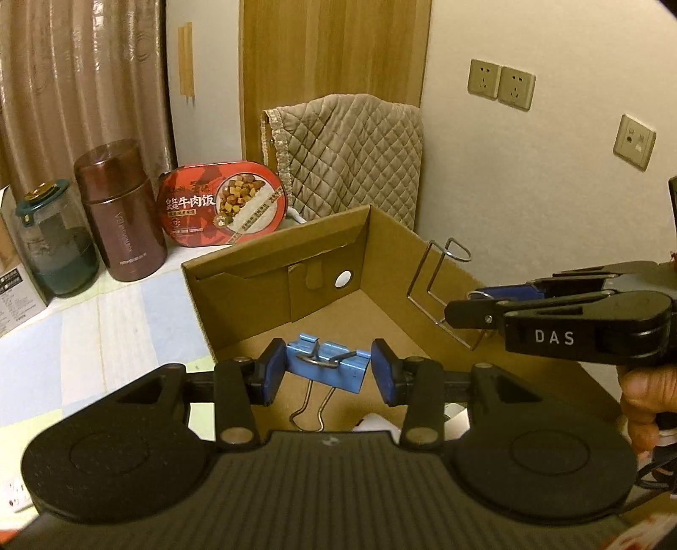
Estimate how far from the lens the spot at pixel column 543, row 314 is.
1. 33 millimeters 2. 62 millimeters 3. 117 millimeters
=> 3
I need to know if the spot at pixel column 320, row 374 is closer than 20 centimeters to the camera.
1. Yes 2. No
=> 1
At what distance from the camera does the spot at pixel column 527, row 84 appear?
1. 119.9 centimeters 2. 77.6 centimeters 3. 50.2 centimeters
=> 3
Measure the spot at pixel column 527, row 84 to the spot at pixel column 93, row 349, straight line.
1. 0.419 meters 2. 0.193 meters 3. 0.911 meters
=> 3
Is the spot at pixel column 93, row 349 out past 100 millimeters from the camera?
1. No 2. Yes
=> 2
